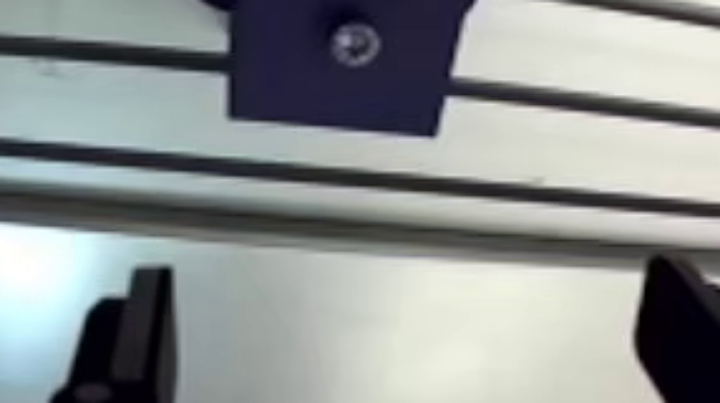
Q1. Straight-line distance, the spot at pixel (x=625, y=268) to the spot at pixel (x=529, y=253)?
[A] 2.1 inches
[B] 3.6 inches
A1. [A]

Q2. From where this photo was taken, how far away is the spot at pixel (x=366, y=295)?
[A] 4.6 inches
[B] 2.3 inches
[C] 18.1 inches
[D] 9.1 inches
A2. [C]

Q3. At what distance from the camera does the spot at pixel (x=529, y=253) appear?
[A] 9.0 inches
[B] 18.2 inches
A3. [B]

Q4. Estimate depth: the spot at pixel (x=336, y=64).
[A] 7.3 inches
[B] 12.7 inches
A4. [B]

